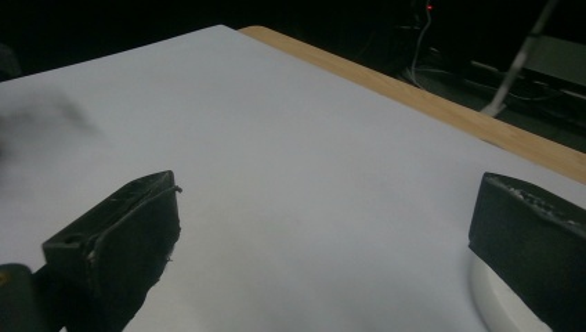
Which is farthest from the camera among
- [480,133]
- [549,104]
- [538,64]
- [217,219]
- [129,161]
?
[549,104]

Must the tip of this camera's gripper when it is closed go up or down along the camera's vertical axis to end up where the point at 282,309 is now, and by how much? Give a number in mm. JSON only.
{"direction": "down", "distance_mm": 96}

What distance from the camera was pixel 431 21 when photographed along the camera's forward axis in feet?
5.478

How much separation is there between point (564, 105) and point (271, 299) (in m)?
2.026

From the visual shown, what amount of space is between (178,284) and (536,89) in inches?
79.47

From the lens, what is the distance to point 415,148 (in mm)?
349

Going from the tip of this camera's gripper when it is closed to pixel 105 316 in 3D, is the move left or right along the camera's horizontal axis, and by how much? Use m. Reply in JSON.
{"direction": "left", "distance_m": 0.045}

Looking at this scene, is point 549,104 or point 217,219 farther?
point 549,104

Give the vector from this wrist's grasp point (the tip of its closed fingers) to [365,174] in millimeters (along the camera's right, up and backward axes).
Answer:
(68, -3, -203)

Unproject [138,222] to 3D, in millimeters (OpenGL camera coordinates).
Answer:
(-35, -13, -68)

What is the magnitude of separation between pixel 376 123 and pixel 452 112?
144 mm

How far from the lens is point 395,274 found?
235 millimetres

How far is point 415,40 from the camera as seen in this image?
1726 mm

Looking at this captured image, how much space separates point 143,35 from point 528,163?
2.821ft

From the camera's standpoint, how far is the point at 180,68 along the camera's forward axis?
1.589 ft

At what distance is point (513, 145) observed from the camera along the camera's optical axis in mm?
387

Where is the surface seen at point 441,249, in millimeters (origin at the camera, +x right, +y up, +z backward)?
(126, -71, -252)

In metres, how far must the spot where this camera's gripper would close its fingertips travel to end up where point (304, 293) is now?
0.141

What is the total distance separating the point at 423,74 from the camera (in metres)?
1.814

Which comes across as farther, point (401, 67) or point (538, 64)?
point (401, 67)

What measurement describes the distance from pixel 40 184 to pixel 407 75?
73.02 inches

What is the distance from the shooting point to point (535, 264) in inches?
2.69

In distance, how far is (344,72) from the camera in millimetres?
524

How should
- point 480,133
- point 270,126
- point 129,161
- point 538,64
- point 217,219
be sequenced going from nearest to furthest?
point 217,219 → point 129,161 → point 270,126 → point 480,133 → point 538,64

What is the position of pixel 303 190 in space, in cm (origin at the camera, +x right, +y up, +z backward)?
(1.1, -2.4, -29.8)

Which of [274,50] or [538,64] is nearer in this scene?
[274,50]

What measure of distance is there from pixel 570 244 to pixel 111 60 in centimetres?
60.4
